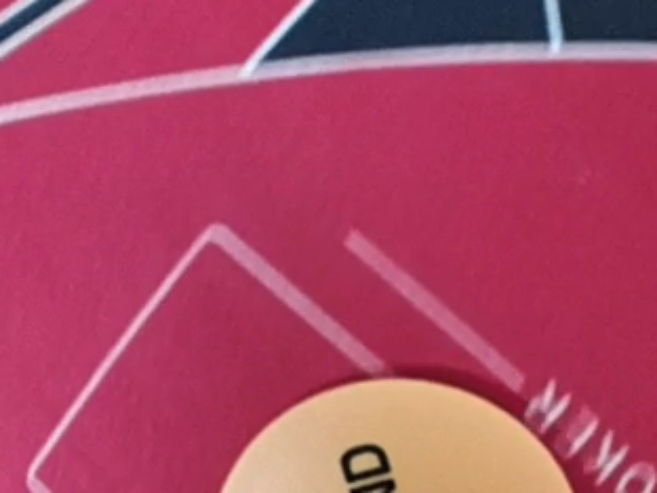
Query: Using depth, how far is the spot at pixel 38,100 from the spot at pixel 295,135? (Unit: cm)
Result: 4 centimeters
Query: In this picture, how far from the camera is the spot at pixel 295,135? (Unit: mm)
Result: 94 millimeters
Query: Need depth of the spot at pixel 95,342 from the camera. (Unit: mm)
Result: 95 millimeters
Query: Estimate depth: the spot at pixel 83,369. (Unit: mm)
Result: 95 millimeters
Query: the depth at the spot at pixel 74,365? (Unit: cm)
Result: 10 centimeters
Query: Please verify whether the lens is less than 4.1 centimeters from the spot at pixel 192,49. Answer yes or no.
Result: No
